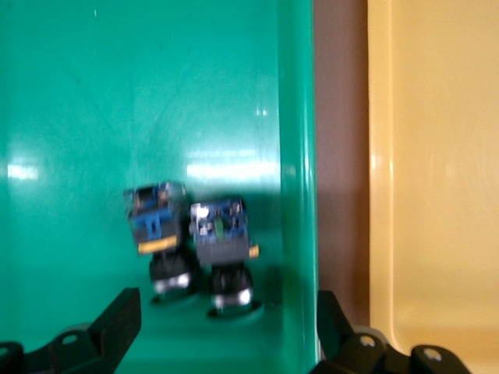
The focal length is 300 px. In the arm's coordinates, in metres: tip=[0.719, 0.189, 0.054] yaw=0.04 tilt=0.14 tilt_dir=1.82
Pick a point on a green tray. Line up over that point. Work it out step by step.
Green tray: pixel (125, 93)
Spot straight below the gripper: (234, 285)
Error right in the image ≈ -0.080 m
Error up in the image ≈ 0.130 m
Image right, in the arm's axes = (cos(yaw), sin(yaw)) = (cos(0.04), sin(0.04)) = (0.999, 0.040)
Image up, in the arm's axes = (-sin(yaw), cos(yaw)) = (-0.040, 0.999)
Move = error right * image right + error up * image up = -0.080 * (0.999, 0.040) + 0.130 * (-0.040, 0.999) = (-0.085, 0.127) m
Goal = tip + move = (0.719, 0.189) + (-0.085, 0.127) = (0.634, 0.316) m
Length of the move = sqrt((-0.085)^2 + 0.127^2) = 0.153 m
Lined up before moving (within 0.02 m)? 0.153 >= 0.02, so no
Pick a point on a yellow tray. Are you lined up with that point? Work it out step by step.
Yellow tray: pixel (433, 50)
Spot straight below the gripper: (234, 285)
Error right in the image ≈ 0.140 m
Error up in the image ≈ 0.156 m
Image right, in the arm's axes = (cos(yaw), sin(yaw)) = (cos(0.04), sin(0.04)) = (0.999, 0.040)
Image up, in the arm's axes = (-sin(yaw), cos(yaw)) = (-0.040, 0.999)
Move = error right * image right + error up * image up = 0.140 * (0.999, 0.040) + 0.156 * (-0.040, 0.999) = (0.134, 0.161) m
Goal = tip + move = (0.719, 0.189) + (0.134, 0.161) = (0.853, 0.350) m
Length of the move = sqrt(0.134^2 + 0.161^2) = 0.209 m
Lined up (within 0.02 m)? 0.209 >= 0.02, so no
